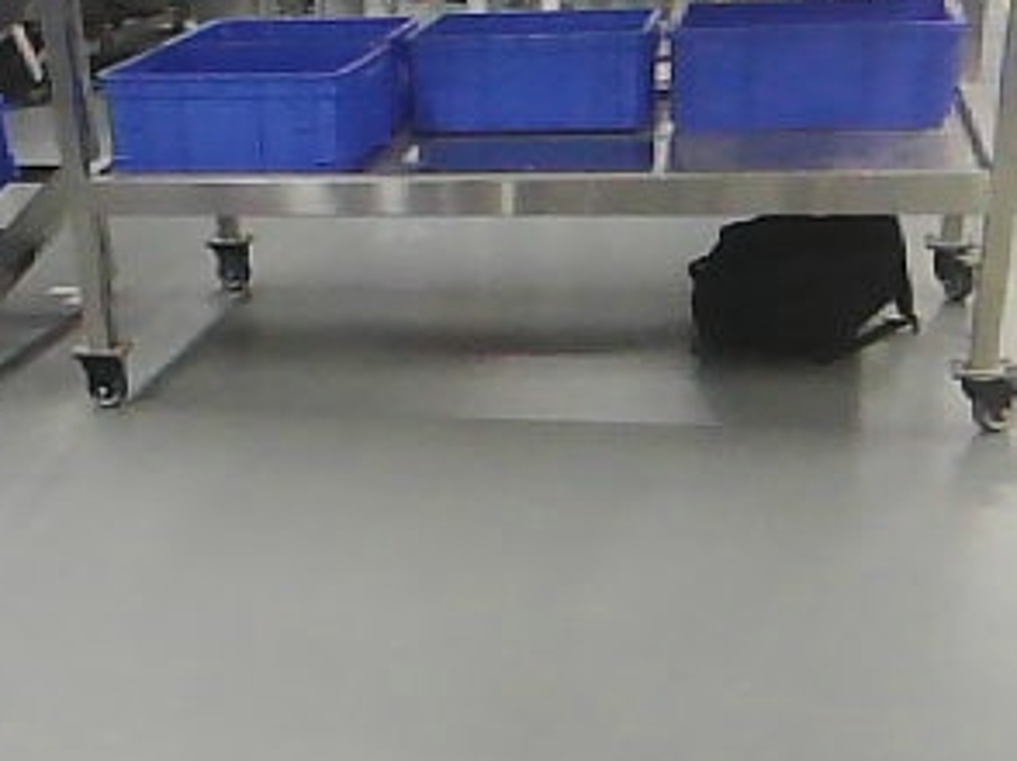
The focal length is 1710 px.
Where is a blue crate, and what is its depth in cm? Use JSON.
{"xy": [762, 63], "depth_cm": 269.3}
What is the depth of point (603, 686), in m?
1.923
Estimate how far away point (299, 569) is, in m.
2.236
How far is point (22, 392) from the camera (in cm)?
291.1
